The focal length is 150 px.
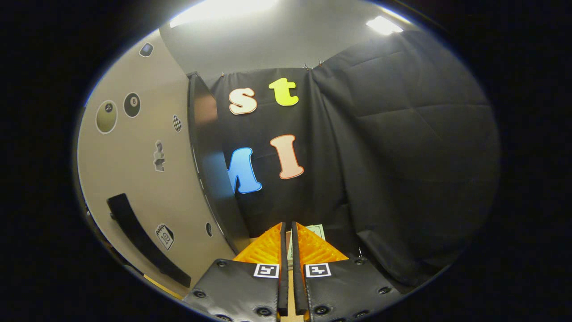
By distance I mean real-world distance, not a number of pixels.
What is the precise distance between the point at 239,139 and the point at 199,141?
0.243 metres

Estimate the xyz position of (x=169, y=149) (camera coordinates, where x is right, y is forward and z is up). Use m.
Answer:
(-0.112, 0.101, 0.016)

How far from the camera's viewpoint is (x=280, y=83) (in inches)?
16.86

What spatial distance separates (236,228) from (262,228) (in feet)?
0.668

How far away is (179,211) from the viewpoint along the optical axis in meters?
0.098

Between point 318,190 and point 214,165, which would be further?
point 318,190

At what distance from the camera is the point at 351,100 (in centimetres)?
32.5

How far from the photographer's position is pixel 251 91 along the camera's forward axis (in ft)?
1.336

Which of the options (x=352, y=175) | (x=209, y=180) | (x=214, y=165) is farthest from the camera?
(x=352, y=175)

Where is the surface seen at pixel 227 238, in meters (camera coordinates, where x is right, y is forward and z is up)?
(-0.092, 0.182, -0.130)

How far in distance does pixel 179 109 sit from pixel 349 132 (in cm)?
38.4

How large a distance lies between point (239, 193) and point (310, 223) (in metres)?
0.275

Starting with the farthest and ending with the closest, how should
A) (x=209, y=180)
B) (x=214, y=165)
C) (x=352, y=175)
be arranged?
(x=352, y=175) > (x=214, y=165) > (x=209, y=180)

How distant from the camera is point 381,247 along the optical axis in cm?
29.5

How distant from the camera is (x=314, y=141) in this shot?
443 millimetres

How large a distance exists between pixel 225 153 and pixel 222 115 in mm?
131

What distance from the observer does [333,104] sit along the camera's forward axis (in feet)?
1.269

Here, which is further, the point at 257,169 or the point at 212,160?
the point at 257,169

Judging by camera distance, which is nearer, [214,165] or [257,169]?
[214,165]

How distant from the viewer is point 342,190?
0.410 meters

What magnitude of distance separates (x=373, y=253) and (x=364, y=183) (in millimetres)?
279

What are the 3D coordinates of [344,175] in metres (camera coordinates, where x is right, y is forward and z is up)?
(0.169, 0.392, -0.036)

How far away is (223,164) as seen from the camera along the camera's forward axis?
29.2cm
